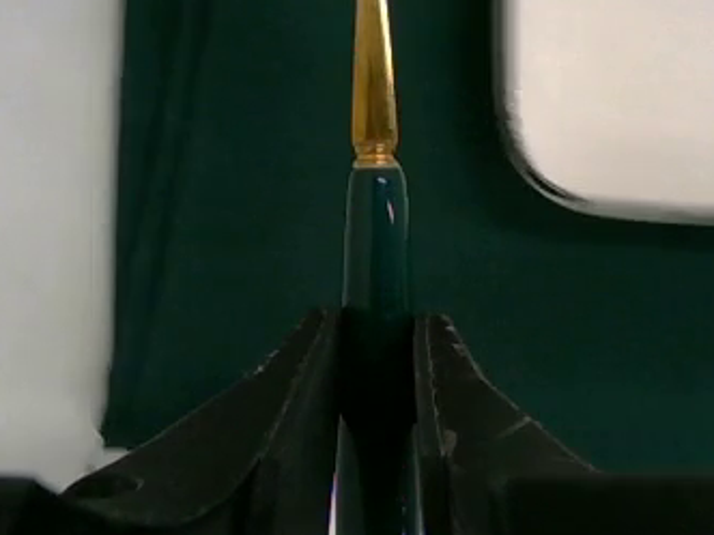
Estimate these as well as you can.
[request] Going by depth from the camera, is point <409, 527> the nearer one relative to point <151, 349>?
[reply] yes
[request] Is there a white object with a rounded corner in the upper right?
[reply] Yes, there is.
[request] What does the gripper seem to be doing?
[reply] Picking up or holding a paintbrush
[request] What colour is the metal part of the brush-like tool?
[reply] The metal part is gold.
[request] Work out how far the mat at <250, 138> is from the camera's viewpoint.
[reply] 0.230 m
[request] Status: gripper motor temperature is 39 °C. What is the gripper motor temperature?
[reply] 39 °C
